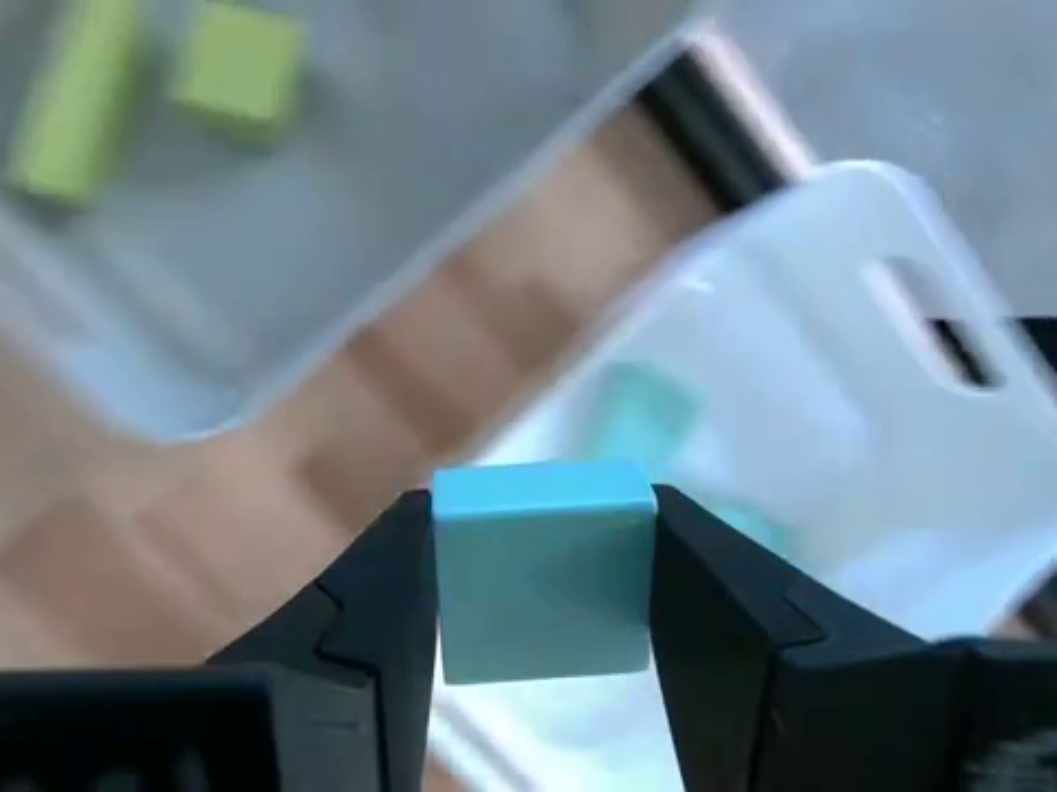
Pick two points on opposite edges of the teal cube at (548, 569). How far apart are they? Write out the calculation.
True size ≈ 3.1 cm
Edges: (542, 462), (556, 679)
Size in pixels = √((556 − 542)² + (679 − 462)²) = 217 px
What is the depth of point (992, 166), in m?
1.256
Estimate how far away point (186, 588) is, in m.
0.248
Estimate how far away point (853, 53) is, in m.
1.200
